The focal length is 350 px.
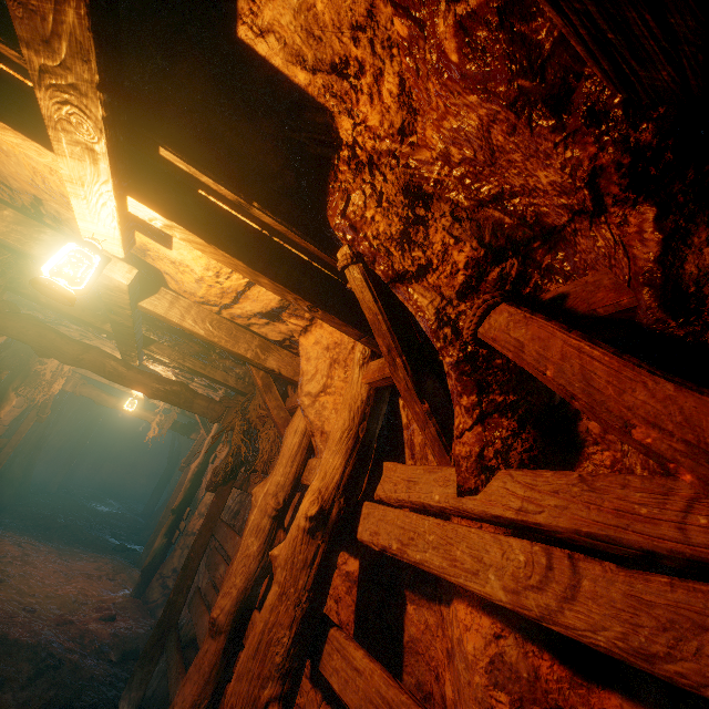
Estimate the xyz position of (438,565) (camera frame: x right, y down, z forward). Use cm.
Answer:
(39, 98, 165)

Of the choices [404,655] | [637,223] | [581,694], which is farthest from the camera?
[404,655]

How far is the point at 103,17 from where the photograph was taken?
1151 millimetres

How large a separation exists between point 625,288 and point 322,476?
1979 mm

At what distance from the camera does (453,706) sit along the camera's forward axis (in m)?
1.71

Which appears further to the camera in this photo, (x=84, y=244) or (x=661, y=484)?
(x=84, y=244)

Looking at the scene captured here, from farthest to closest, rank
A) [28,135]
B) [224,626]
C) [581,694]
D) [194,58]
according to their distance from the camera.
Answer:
1. [224,626]
2. [28,135]
3. [194,58]
4. [581,694]

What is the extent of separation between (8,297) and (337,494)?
23.9ft

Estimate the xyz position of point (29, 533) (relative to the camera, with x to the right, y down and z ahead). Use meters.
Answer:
(-9.02, 4.96, 9.84)

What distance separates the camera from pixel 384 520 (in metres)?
2.12

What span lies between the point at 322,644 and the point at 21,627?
5.93 m

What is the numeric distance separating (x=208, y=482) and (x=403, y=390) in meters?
4.55

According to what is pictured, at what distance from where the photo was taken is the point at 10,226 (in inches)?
119

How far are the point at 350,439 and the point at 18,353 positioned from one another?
8.41 m

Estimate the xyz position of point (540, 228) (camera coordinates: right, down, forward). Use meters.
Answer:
(0.81, -0.55, 1.54)

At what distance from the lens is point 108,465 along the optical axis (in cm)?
2120

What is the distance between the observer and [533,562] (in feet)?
4.27

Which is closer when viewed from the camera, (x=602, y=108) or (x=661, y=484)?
(x=602, y=108)

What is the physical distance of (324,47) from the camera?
1412 mm

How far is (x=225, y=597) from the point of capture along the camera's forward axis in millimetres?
2900

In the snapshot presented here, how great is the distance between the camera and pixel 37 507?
12422 millimetres

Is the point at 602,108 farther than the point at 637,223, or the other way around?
the point at 637,223

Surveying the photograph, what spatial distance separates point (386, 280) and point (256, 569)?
2.66m
